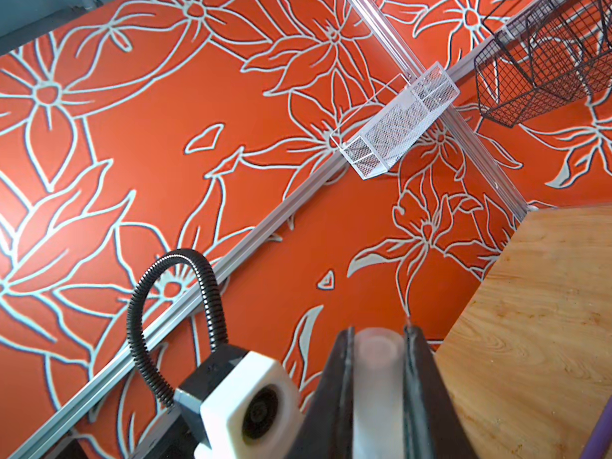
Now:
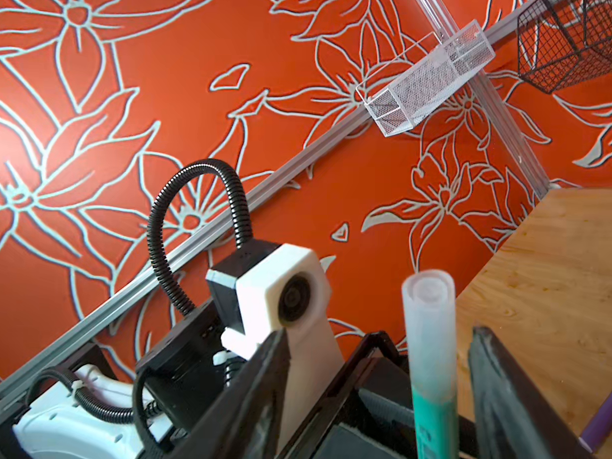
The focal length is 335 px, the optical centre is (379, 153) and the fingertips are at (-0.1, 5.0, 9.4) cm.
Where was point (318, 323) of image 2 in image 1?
[289, 429]
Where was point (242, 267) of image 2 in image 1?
[207, 386]
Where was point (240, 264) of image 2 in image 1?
[206, 382]
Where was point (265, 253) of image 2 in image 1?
[231, 366]
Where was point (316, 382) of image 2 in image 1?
out of view
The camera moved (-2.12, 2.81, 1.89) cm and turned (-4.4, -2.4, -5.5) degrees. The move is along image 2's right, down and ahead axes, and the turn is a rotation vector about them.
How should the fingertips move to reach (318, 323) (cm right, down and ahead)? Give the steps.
Match in image 1: (289, 429)
Lens distortion: small, but non-square pixels can throw off triangulation
Estimated depth ≈ 16.7 cm
Right of the camera ≈ -3.0 cm
Down from the camera ≈ 8.0 cm
From the fingertips = (right, down, depth) - fingertips = (-3.0, 8.0, 16.7) - (-0.1, 5.0, 9.4) = (-2.9, 3.0, 7.3) cm
Between the fingers? no
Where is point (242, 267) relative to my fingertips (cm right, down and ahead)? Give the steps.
Match in image 1: (207, 386)
Lens distortion: small, but non-square pixels can throw off triangulation
Estimated depth ≈ 15.0 cm
Right of the camera ≈ -6.1 cm
Down from the camera ≈ 4.8 cm
From the fingertips = (right, down, depth) - fingertips = (-6.1, 4.8, 15.0) - (-0.1, 5.0, 9.4) = (-6.0, -0.2, 5.6) cm
Between the fingers? no
